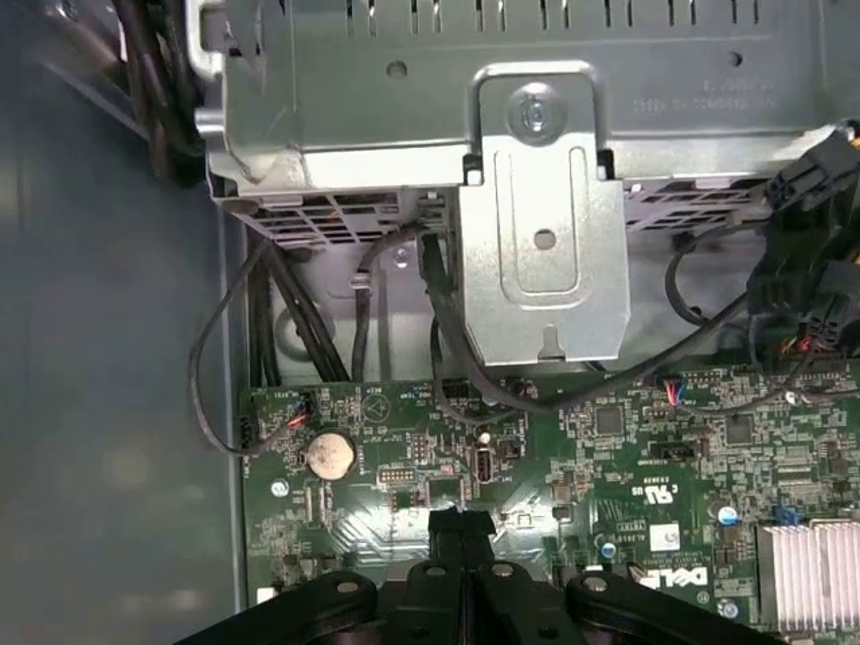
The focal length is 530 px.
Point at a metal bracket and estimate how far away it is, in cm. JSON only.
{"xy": [542, 215], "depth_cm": 15.6}
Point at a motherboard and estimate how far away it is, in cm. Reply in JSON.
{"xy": [733, 513], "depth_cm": 23.3}
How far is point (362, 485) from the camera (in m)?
0.24
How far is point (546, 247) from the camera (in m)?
0.16
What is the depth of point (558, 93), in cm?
15.7
